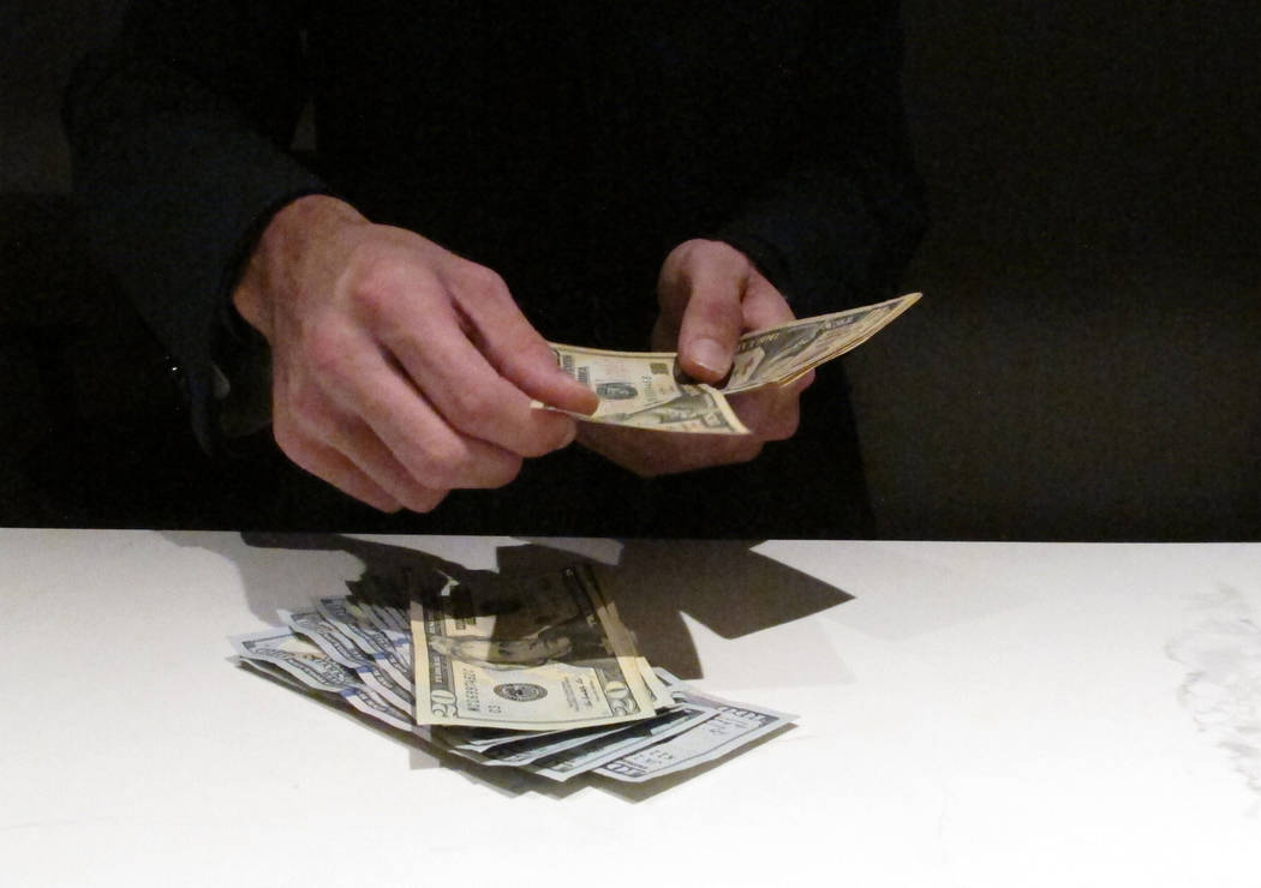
For this photo, is the fanned out banknotes near (x=503, y=675) or the surface at (x=482, y=177) closer to the camera? The fanned out banknotes near (x=503, y=675).
Is the surface at (x=627, y=85) nearer the camera than the surface at (x=928, y=701) is? Yes or no? No.
Tell me the distance between the camera and the surface at (x=622, y=24). Answer in centimetres. Approximately 90.0 centimeters.
